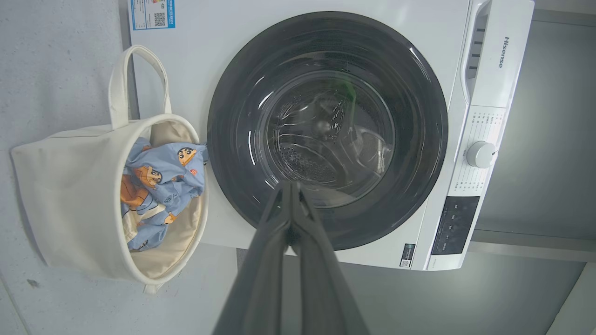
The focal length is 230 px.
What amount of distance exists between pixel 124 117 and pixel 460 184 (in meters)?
0.72

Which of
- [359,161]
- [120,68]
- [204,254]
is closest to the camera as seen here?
[120,68]

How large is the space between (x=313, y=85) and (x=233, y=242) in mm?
476

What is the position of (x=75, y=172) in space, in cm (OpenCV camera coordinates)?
(-35.6, -0.7, 33.9)

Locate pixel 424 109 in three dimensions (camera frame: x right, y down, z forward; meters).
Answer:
(0.269, -0.148, 0.491)

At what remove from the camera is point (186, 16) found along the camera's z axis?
498 mm

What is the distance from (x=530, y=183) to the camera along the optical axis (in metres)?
1.15

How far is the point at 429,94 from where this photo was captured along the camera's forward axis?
18.84 inches

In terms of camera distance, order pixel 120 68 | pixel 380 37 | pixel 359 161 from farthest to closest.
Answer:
pixel 359 161 → pixel 380 37 → pixel 120 68

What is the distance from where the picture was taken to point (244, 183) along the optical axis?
559 millimetres

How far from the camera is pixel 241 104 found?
0.51m

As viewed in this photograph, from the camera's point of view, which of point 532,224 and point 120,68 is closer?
point 120,68

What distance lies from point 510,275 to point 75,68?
1958 millimetres

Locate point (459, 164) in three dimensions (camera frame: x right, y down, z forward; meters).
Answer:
(0.388, -0.031, 0.552)

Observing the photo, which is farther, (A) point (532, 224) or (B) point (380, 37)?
(A) point (532, 224)

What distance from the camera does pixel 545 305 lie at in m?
1.23

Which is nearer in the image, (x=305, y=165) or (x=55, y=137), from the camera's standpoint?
(x=55, y=137)

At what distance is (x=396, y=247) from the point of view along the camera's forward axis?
599 mm

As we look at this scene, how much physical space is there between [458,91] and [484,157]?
17.4 cm

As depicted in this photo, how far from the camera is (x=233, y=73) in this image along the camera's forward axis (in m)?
0.48

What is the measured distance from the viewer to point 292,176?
0.58 m

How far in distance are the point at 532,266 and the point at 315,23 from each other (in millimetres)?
1638

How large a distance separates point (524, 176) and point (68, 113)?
178.9 centimetres
